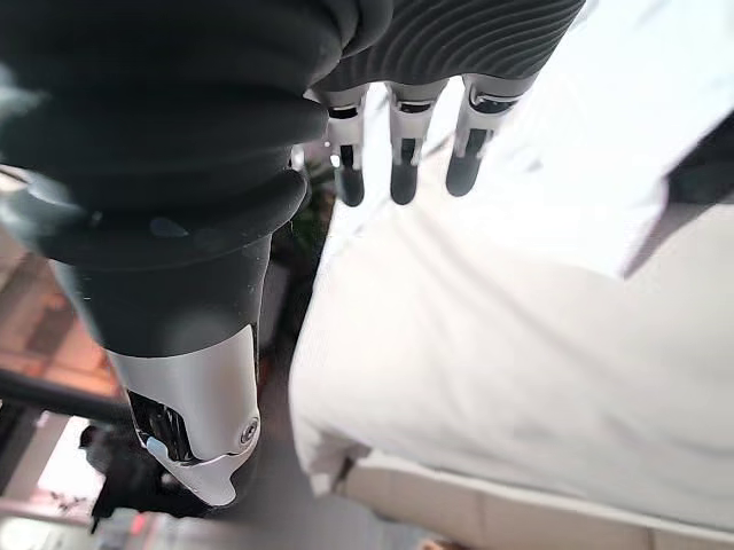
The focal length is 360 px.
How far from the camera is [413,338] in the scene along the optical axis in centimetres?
46.8

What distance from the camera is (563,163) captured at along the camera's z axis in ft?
1.112

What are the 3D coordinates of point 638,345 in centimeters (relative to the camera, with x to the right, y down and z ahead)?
(20.2, 4.1, 25.9)

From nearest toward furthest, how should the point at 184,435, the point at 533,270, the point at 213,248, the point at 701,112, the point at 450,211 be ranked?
1. the point at 213,248
2. the point at 184,435
3. the point at 701,112
4. the point at 533,270
5. the point at 450,211

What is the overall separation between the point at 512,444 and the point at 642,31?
14.50 inches

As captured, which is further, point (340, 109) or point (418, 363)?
point (418, 363)

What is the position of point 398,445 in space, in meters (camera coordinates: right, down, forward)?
(0.067, 0.237, 0.543)

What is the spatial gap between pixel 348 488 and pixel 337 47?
917mm

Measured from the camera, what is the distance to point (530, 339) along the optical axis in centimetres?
32.8

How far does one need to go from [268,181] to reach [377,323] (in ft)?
1.611

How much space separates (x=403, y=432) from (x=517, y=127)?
0.411 meters

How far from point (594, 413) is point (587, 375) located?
0.032m

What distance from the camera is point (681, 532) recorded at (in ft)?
1.055

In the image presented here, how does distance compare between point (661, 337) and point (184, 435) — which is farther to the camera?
point (661, 337)

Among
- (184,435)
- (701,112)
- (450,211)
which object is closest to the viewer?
(184,435)

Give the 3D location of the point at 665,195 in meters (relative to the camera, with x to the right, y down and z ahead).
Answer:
(0.217, -0.064, 0.253)

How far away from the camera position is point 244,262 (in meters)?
0.070

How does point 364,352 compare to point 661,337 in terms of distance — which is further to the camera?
point 364,352

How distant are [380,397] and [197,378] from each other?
47.0 centimetres

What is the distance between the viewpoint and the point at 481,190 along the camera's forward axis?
0.428 m

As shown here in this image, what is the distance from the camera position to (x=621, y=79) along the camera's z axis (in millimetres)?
286

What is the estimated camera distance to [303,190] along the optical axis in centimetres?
7.5

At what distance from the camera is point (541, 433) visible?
33.6cm
